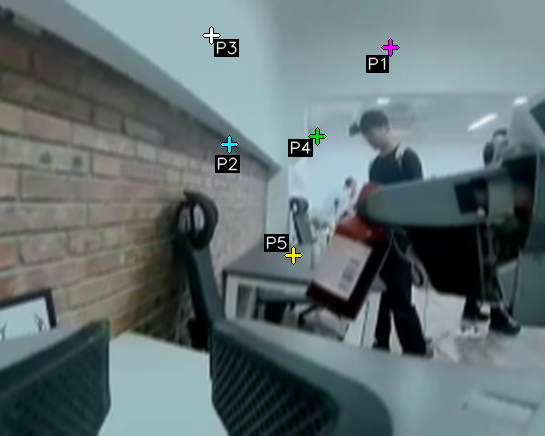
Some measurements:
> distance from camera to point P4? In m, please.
Approximately 4.68 m.
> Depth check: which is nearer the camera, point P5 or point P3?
Looks like point P3.
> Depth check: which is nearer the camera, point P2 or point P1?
Looks like point P2.
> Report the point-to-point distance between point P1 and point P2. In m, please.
Close to 2.25 m.
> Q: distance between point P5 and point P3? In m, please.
It comes to 1.57 m.
